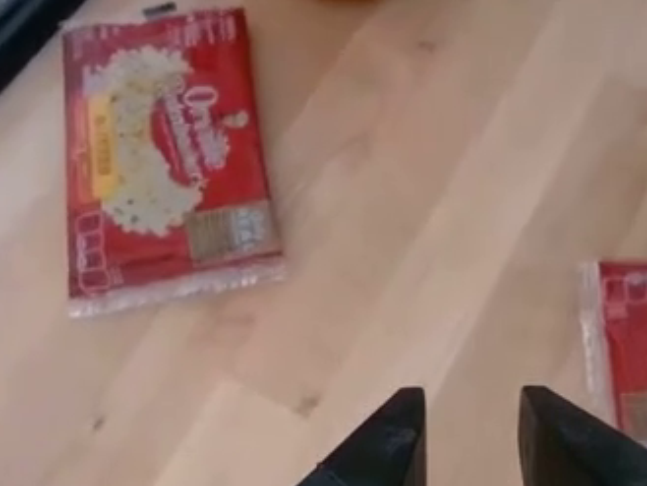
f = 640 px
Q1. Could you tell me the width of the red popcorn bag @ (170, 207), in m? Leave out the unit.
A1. 0.099

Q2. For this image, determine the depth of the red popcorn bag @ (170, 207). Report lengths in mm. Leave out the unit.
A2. 315

